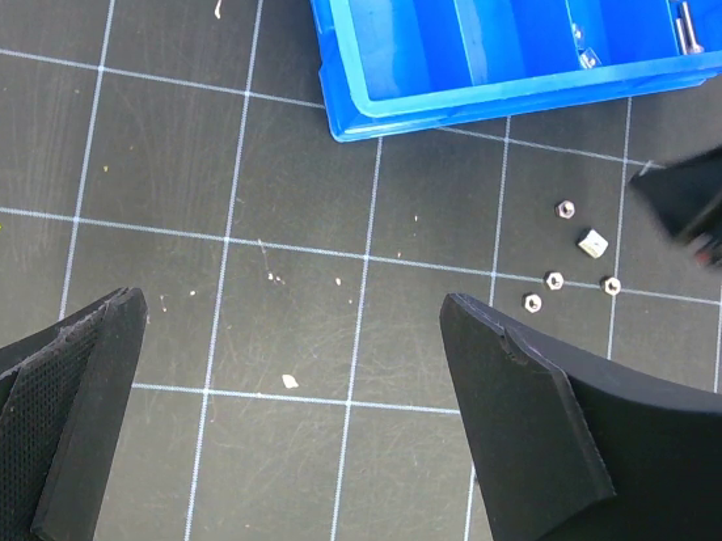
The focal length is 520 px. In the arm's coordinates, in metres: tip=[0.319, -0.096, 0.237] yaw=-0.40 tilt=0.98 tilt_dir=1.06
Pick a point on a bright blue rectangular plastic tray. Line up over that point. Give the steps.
Bright blue rectangular plastic tray: pixel (443, 21)
Where the gripper would land: (244, 295)
Offset right in the image ~ 0.134 m
Offset up in the image ~ 0.191 m
Image right, in the arm's axes = (cos(yaw), sin(yaw)) = (cos(-0.40), sin(-0.40)) = (0.921, -0.389)
Image up, in the arm's axes = (-sin(yaw), cos(yaw)) = (0.389, 0.921)
Move = offset right * image right + offset up * image up = 0.134 * (0.921, -0.389) + 0.191 * (0.389, 0.921) = (0.198, 0.124) m
New position = tip + move = (0.319, -0.096) + (0.198, 0.124) = (0.517, 0.028) m
Distance to move = sqrt(0.198**2 + 0.124**2) = 0.234 m
Lined up to begin with (within 0.02 m)? 0.234 >= 0.02, so no
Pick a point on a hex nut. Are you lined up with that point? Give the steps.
Hex nut: pixel (554, 280)
Where the gripper would land: (244, 295)
Offset right in the image ~ 0.247 m
Offset up in the image ~ 0.010 m
Image right, in the arm's axes = (cos(yaw), sin(yaw)) = (cos(-0.40), sin(-0.40)) = (0.921, -0.389)
Image up, in the arm's axes = (-sin(yaw), cos(yaw)) = (0.389, 0.921)
Move = offset right * image right + offset up * image up = 0.247 * (0.921, -0.389) + 0.010 * (0.389, 0.921) = (0.231, -0.087) m
New position = tip + move = (0.319, -0.096) + (0.231, -0.087) = (0.550, -0.183) m
Distance to move = sqrt(0.231**2 + (-0.087)**2) = 0.247 m
Lined up (within 0.02 m)? 0.247 >= 0.02, so no
